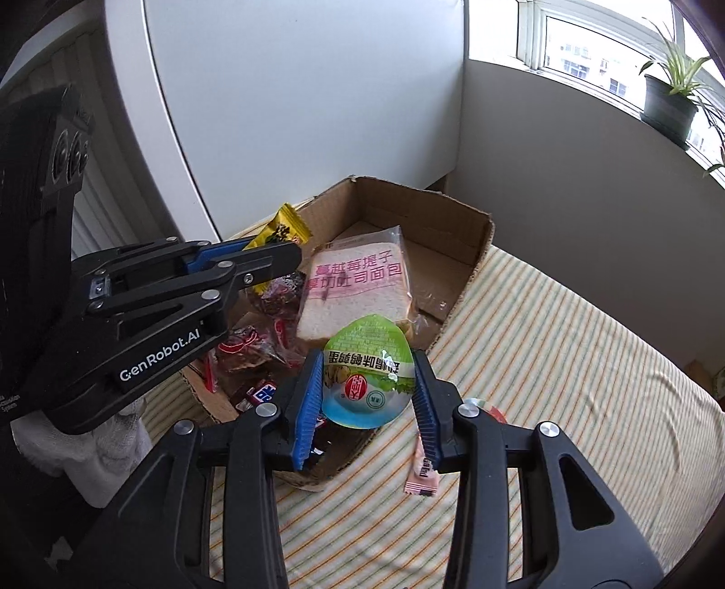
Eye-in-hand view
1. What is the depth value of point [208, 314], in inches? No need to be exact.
3 in
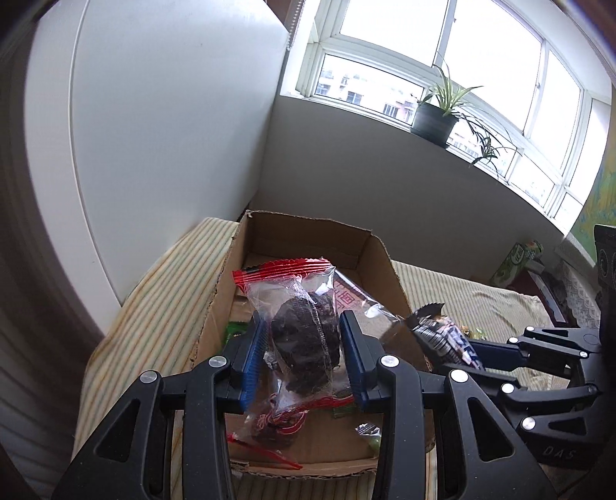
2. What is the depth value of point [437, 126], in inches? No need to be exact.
22 in
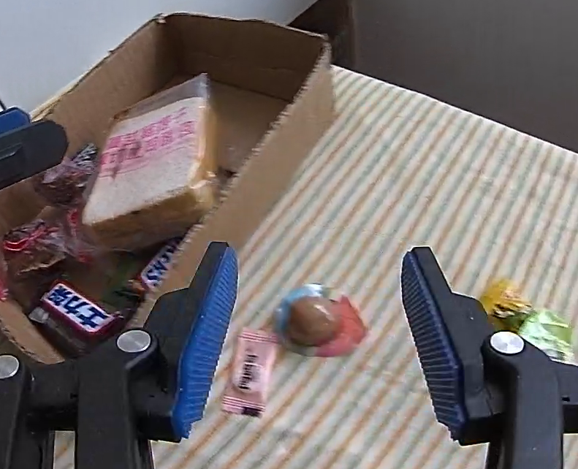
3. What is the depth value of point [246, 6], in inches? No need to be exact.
21 in
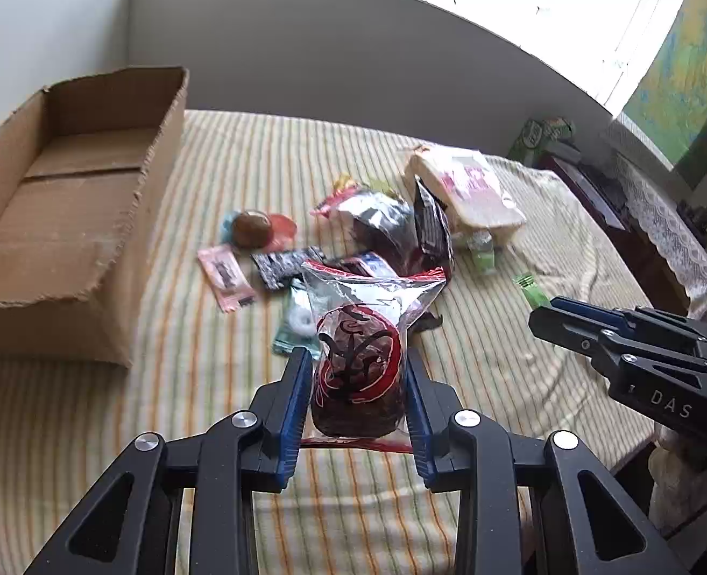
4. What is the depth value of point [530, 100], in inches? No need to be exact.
29 in
